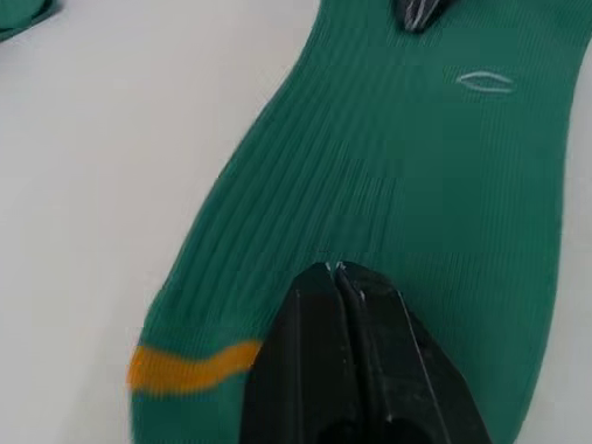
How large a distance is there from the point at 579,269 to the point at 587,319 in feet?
0.037

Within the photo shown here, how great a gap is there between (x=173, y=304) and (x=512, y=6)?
12.9cm

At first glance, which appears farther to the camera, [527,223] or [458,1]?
[458,1]

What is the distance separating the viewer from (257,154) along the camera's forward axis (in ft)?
0.386

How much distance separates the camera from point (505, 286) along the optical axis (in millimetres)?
99

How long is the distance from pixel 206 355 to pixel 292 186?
0.151ft

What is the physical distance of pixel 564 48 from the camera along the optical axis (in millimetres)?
131

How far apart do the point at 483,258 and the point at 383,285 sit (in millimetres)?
34

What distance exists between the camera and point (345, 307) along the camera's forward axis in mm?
74

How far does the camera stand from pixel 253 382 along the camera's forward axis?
0.064 meters

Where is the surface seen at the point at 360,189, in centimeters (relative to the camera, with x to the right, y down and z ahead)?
(1.6, -0.8, 11.4)

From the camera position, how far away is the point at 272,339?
0.228 ft

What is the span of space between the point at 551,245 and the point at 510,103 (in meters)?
0.043

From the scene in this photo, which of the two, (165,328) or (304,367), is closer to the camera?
(304,367)

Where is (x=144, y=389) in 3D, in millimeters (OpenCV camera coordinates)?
(-29, 32, 86)

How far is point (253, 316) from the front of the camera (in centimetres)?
9.3

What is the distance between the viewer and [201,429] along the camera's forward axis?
0.262ft

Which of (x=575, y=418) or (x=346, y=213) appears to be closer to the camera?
(x=575, y=418)

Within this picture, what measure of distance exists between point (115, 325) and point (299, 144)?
63 mm

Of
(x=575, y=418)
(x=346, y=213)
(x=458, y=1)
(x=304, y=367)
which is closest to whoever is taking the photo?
(x=304, y=367)

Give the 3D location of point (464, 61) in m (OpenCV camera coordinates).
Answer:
(0.048, -0.046, 0.132)

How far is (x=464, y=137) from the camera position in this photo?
0.390ft

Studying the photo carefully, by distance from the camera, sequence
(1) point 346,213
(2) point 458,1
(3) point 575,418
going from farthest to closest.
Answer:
(2) point 458,1 > (1) point 346,213 > (3) point 575,418
